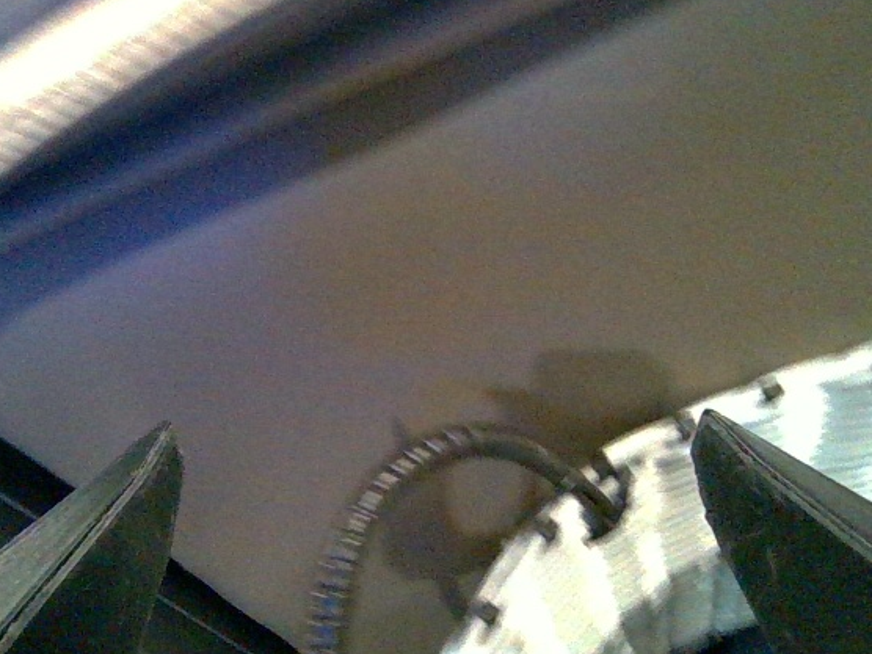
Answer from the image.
Prompt: Is the gripper pointing at the dark handle located at (x=480, y=449) tightly enough, meaning within 5 cm?
(A) No
(B) Yes
Response: A

Prompt: Does the blurred white-and-grey woven basket located at (x=653, y=551) appear on the left or right relative to the tool tip?
(A) left
(B) right
Response: B

Prompt: How far ahead of the fingertips, in the direction they point, is the dark handle located at (x=480, y=449)?
(A) 5 cm
(B) 12 cm
(C) 4 cm
(D) 8 cm
Response: D

Prompt: Using the camera on my hand, how far up or down is the blurred white-and-grey woven basket located at (x=653, y=551) from where I point?
(A) up 17 cm
(B) down 17 cm
Response: B

